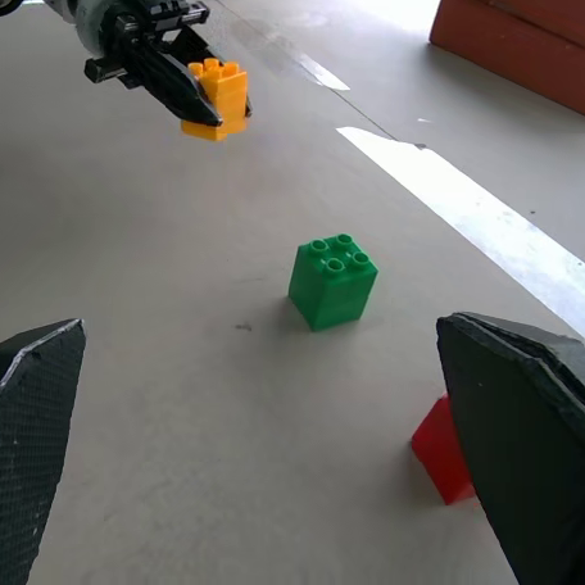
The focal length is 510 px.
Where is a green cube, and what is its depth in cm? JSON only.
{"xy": [334, 273], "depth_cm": 25.0}
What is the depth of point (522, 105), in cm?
48.6
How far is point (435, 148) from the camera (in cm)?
41.7
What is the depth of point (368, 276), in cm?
25.7
